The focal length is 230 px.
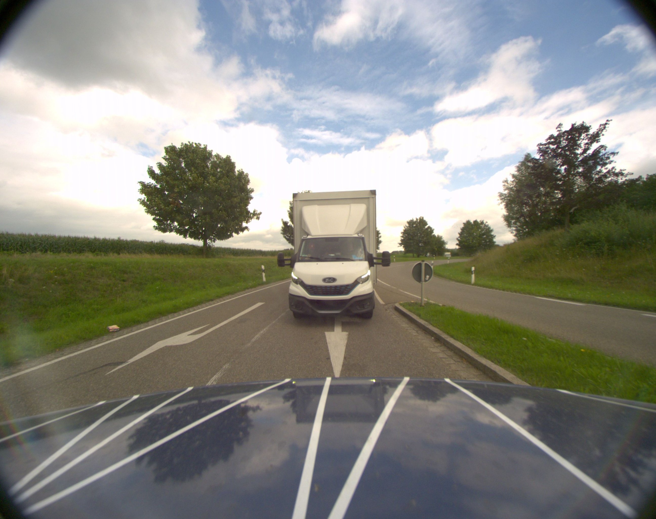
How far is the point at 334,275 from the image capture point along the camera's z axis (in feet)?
18.0

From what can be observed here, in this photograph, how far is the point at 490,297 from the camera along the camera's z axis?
32.2 ft

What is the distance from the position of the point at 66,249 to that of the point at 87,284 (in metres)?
20.2

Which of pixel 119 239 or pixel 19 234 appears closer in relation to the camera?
pixel 19 234

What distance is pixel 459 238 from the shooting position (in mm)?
68299

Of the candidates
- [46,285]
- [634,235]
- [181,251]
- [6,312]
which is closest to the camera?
[6,312]

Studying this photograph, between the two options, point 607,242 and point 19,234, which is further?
point 19,234

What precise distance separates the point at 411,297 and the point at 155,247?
30.3 m

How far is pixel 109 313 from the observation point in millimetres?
6837

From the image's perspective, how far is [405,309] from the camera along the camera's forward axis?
671 cm

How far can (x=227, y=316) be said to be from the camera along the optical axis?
21.8 ft

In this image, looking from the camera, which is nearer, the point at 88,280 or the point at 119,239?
the point at 88,280

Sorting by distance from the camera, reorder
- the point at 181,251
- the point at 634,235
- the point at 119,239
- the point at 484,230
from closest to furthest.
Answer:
the point at 634,235 < the point at 119,239 < the point at 181,251 < the point at 484,230

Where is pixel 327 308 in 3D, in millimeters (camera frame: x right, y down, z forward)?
(-50, 1043, 5207)

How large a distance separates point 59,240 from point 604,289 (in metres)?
38.9

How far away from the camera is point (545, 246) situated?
17.3 meters

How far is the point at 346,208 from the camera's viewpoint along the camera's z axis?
293 inches

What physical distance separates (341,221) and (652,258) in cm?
1527

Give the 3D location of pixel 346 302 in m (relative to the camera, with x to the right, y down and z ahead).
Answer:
(0.40, 0.94, 5.28)

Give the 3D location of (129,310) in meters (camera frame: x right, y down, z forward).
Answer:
(-6.44, 1.54, 7.41)

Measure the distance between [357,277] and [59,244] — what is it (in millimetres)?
28586

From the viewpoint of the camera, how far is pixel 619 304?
335 inches

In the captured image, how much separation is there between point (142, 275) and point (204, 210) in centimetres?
1376
